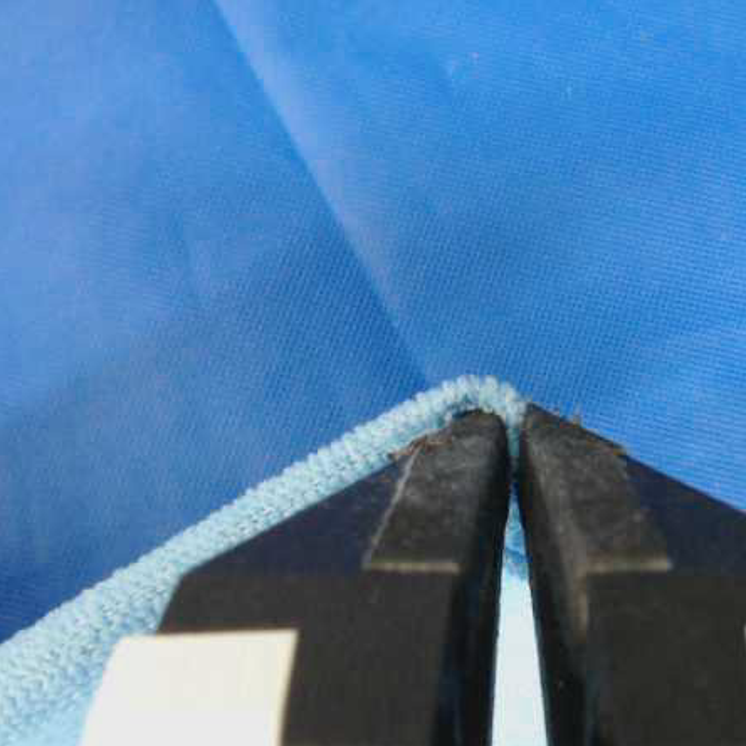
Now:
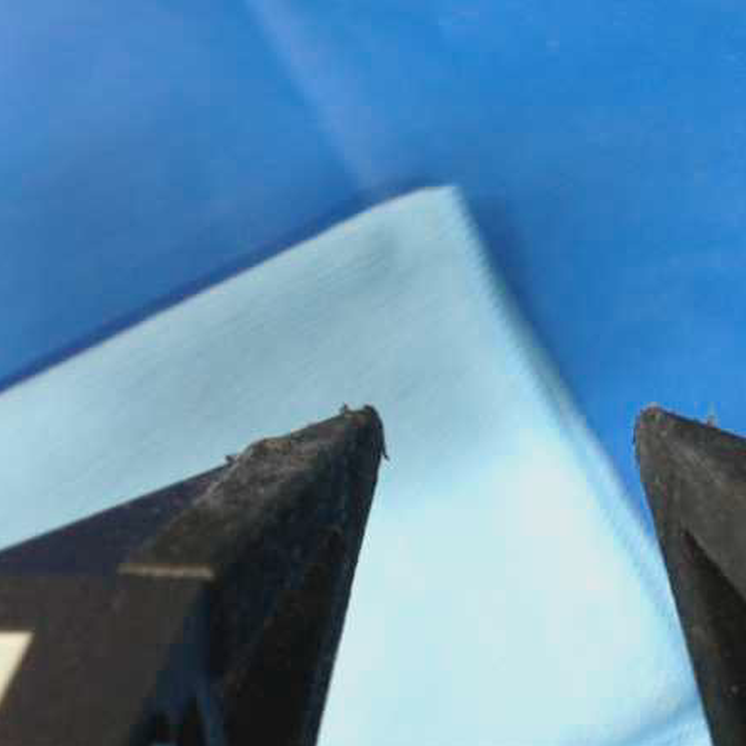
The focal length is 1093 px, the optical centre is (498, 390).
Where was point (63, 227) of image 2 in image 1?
[18, 288]
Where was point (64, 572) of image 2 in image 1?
on the gripper
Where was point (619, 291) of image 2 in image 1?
[633, 366]
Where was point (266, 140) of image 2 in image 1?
[246, 192]
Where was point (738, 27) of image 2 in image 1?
out of view
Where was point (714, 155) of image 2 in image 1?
[741, 215]
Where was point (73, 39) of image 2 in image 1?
[33, 77]
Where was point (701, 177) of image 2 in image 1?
[726, 239]
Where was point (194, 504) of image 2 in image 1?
on the gripper
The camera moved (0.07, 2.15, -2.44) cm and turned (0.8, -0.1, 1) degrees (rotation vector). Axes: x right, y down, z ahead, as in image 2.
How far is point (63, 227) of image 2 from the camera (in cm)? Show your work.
In image 1: (18, 288)
Lens distortion: small
Corrected for the turn = (18, 288) rotated by (-0.8, 0.1, -1) degrees = (19, 312)
Parallax in y = 312 - 227 = 85 px
Pixels from centre = 312 - 390 = -78 px
Depth = (focal length * move down - pixels from centre * move ahead) / parallax = (1093 * 2.15 - (-78) * (-2.44)) / 85 = (2349.95 - 190.32) / 85 = 2159.63 / 85 = 25.4 cm
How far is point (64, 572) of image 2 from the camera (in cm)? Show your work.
In image 1: it moves with the camera, so can't triangulate
Estimated depth ~ 8.7 cm
